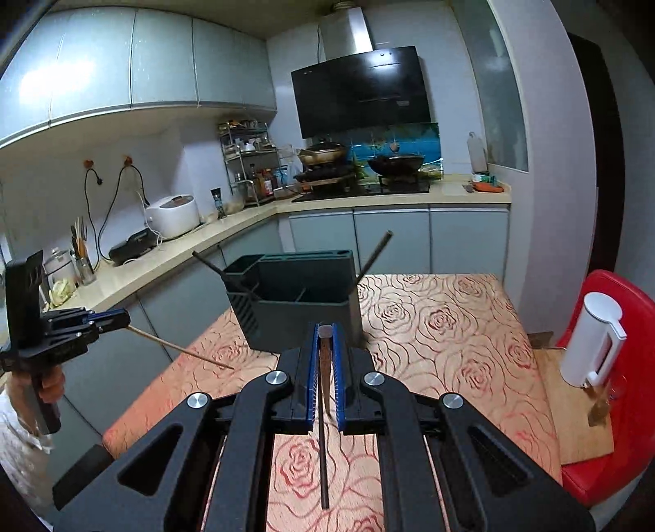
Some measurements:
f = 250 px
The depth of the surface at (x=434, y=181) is 137 cm.
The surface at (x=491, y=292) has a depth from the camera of 47 cm.
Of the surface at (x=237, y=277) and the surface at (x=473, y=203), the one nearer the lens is the surface at (x=237, y=277).
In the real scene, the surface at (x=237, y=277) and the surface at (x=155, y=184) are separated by 136 cm, point to point.
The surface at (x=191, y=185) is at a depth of 124 cm.
